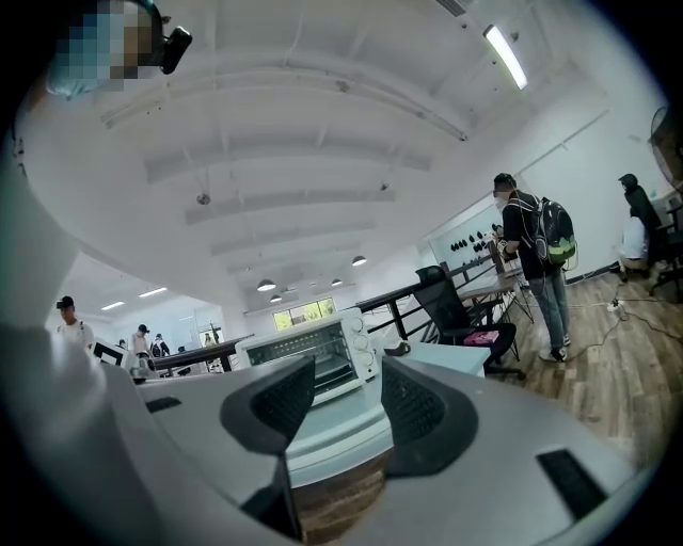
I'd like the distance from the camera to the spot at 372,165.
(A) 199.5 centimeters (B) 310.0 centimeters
B
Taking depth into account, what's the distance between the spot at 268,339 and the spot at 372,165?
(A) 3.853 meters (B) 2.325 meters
A
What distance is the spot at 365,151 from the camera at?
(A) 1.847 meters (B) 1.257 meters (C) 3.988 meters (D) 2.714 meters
D
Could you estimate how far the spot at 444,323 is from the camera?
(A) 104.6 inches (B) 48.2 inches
B
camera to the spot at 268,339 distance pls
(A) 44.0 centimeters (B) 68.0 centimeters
A
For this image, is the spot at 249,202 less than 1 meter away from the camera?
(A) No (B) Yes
A
